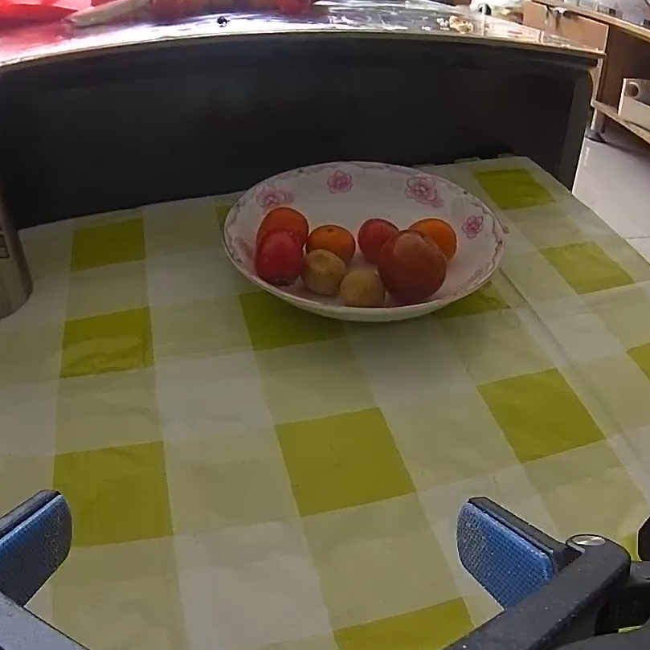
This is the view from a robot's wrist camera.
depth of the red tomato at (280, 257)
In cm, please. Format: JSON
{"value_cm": 34.7}

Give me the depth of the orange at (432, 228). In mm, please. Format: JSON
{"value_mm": 367}

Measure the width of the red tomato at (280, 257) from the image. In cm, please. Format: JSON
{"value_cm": 2.8}

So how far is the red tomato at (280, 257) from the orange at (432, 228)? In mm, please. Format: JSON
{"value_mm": 102}

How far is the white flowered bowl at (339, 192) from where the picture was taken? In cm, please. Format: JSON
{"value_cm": 43.8}

